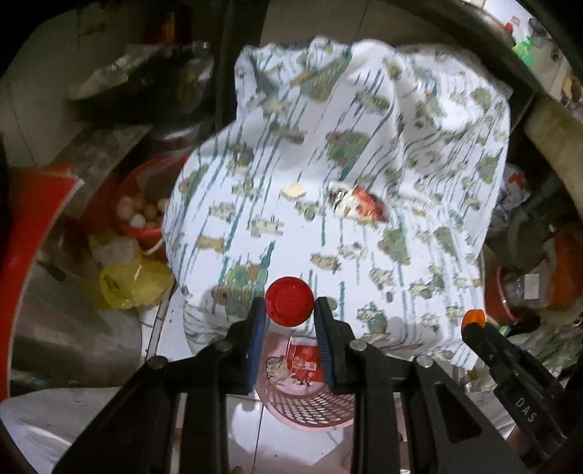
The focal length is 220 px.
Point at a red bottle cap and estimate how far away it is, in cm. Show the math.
Pixel: (289, 305)
Endpoints: (289, 276), (289, 327)
Apparent size = 327 - 276 = 51 px
Physical size ~ 3.2 cm
Distance from the camera = focal length * physical size / apparent size = 220 * 3.2 / 51 = 13.8 cm
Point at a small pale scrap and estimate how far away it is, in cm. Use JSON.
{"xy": [293, 190], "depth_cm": 36.0}
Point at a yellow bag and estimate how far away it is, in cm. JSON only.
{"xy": [131, 284], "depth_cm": 34.1}
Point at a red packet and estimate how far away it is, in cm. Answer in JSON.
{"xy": [304, 361], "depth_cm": 49.4}
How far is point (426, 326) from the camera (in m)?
0.277
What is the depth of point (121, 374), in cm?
33.2
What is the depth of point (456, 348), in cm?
31.1
